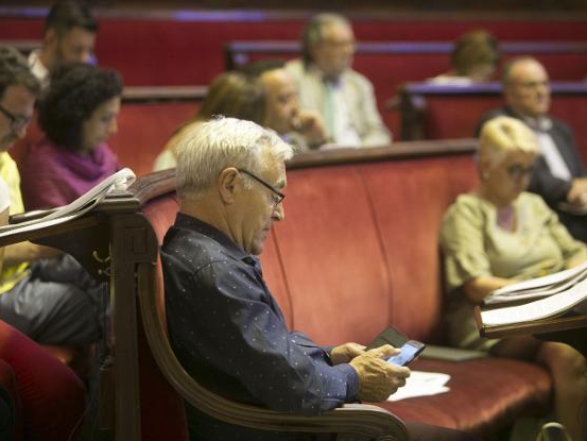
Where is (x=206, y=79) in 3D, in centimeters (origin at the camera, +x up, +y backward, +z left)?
(88, -1348, 54)

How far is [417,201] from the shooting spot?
24.0 ft

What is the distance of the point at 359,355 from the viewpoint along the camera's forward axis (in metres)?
4.88

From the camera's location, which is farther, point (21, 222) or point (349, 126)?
point (349, 126)

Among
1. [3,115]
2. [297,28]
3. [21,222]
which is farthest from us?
[297,28]

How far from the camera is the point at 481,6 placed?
15.9 metres

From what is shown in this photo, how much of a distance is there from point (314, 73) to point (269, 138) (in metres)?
6.65

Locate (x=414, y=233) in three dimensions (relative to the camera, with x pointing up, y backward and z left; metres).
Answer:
(-0.04, -7.17, -0.40)

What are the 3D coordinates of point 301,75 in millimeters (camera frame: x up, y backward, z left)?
(747, -11172, -44)

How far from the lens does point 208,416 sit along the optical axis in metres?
4.52

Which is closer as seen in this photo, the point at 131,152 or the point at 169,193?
the point at 169,193

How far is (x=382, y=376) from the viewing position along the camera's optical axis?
467 centimetres

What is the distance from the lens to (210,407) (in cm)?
432

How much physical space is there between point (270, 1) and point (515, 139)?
313 inches

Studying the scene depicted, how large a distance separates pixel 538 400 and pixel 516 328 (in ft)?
4.54

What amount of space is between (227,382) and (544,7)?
12.0m

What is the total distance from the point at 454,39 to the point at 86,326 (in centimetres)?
857

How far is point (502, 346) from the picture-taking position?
22.1ft

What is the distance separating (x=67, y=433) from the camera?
17.0 ft

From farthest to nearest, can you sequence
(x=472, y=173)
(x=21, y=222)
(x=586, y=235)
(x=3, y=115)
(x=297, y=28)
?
(x=297, y=28) → (x=586, y=235) → (x=472, y=173) → (x=3, y=115) → (x=21, y=222)

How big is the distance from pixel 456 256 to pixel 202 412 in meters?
2.58

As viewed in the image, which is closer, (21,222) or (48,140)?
(21,222)

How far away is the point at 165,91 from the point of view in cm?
956
